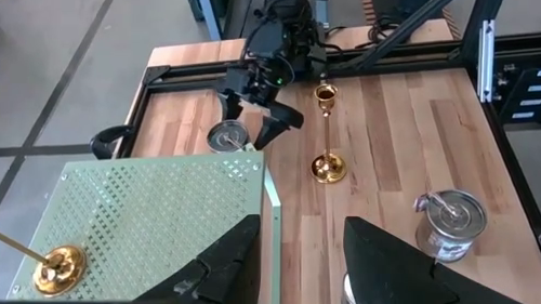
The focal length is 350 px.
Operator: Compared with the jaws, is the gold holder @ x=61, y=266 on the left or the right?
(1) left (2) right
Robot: (1) left
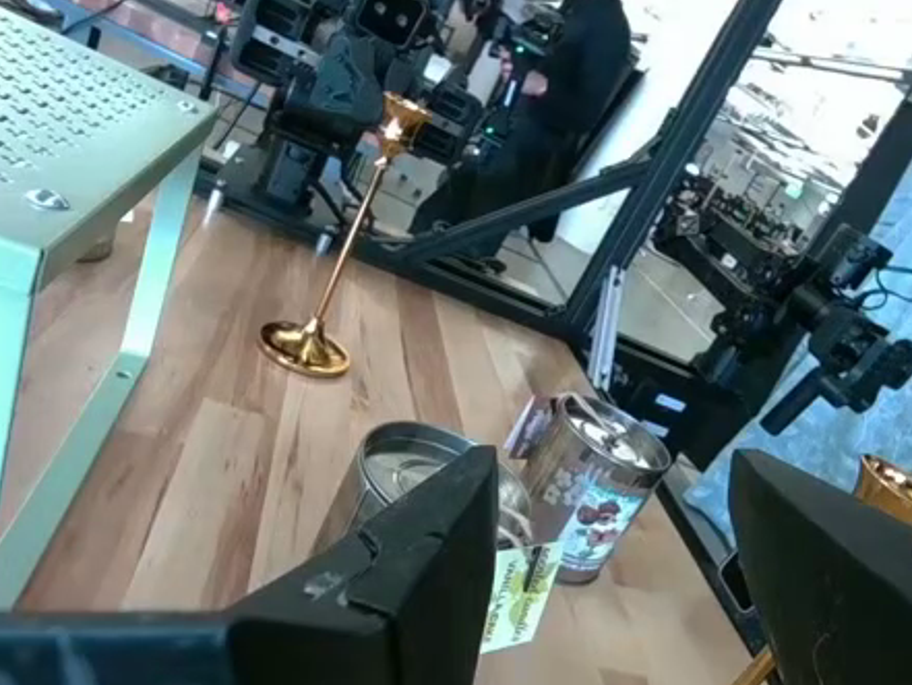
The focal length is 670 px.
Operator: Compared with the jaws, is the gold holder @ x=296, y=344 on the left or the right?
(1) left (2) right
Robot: (1) left
